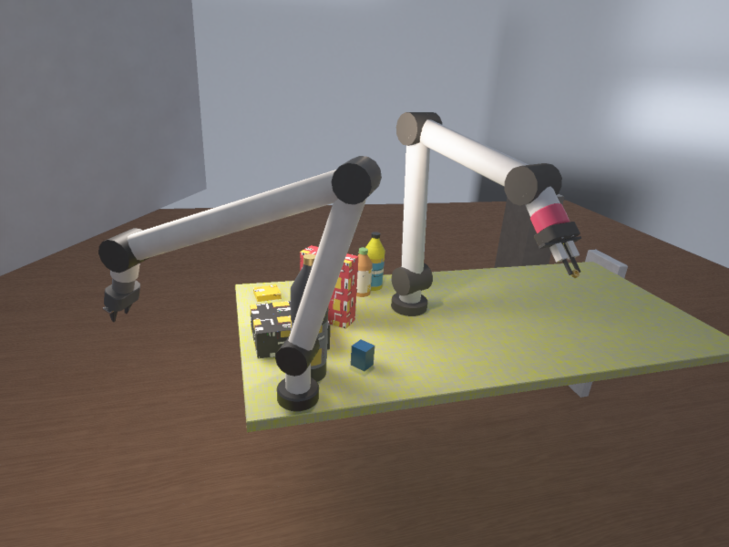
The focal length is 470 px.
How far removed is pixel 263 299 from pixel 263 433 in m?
1.00

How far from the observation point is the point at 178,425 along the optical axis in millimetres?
2252

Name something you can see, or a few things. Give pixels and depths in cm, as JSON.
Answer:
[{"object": "bottle", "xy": [376, 261], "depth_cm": 158.0}, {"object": "box", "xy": [267, 293], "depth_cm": 151.4}, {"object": "block", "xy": [362, 355], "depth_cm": 118.2}]

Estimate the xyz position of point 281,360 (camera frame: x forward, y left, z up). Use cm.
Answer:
(100.4, 17.7, -18.4)

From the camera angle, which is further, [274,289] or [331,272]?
[274,289]

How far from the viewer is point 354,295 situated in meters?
1.38

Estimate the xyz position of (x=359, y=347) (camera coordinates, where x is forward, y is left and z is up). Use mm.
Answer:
(1187, 13, -186)

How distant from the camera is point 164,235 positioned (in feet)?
3.09

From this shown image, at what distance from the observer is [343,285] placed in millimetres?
1331

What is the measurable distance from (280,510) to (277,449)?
31.9 cm

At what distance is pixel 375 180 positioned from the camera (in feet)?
2.75

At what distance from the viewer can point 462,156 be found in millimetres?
1189

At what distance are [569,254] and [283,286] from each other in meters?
0.93

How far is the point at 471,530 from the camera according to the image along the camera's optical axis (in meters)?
1.83

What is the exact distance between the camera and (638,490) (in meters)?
2.06

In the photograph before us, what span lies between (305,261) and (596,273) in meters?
1.35

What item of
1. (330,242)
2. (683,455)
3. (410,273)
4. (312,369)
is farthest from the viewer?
(683,455)

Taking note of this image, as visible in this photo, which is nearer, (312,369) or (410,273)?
(312,369)
